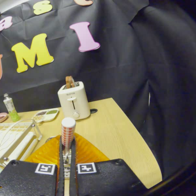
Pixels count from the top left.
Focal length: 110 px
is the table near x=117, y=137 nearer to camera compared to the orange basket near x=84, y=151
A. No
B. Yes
A.
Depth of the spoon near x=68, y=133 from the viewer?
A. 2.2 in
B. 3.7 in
B.
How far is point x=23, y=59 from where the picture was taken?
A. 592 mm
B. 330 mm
A.
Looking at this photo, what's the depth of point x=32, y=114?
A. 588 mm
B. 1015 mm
A.
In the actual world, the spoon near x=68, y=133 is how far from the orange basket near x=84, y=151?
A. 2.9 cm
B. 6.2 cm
A.
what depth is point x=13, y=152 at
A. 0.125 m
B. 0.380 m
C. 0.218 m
C.
